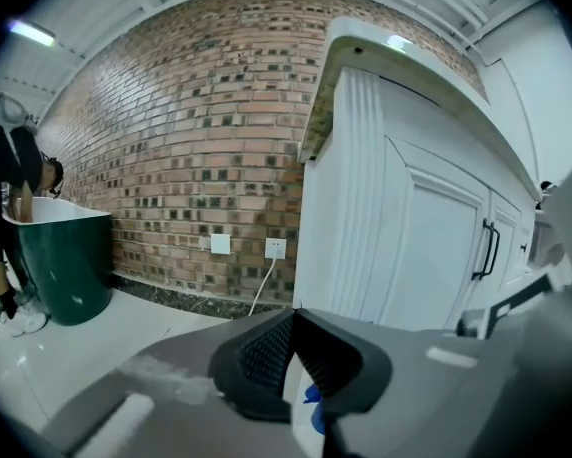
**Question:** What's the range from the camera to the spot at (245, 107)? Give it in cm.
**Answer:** 52.5 cm

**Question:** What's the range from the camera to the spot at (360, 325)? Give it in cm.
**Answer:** 7.1 cm

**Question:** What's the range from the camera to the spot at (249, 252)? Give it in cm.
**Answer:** 61.9 cm

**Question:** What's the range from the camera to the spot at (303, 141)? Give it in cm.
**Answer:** 36.8 cm

